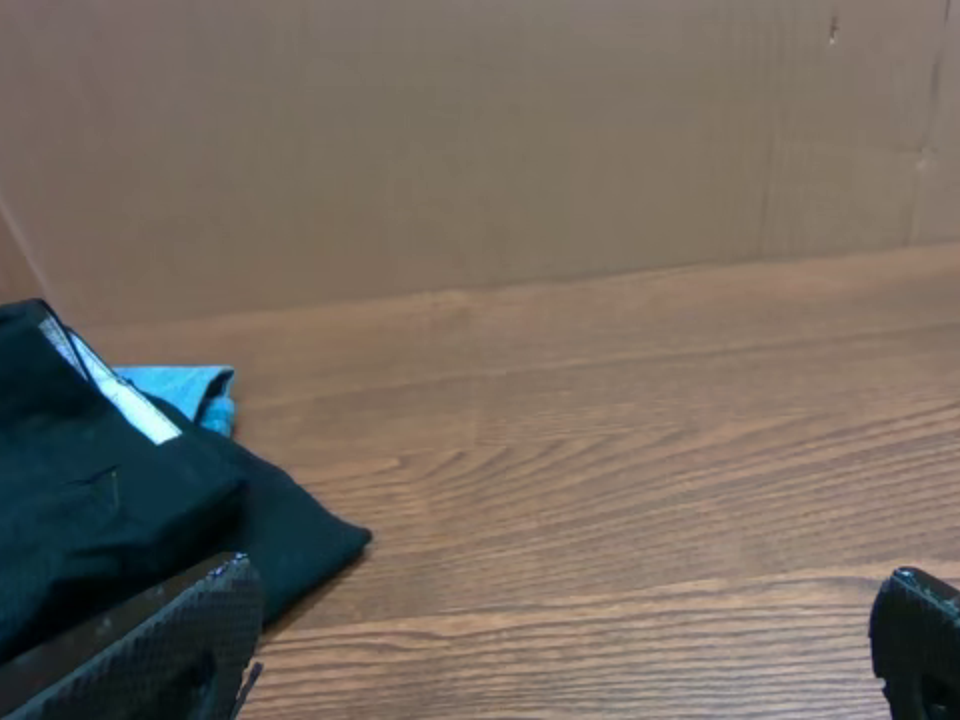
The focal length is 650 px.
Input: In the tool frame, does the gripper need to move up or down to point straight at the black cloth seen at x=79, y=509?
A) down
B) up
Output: A
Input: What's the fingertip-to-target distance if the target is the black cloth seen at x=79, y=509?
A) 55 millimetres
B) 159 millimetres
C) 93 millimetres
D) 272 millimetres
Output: D
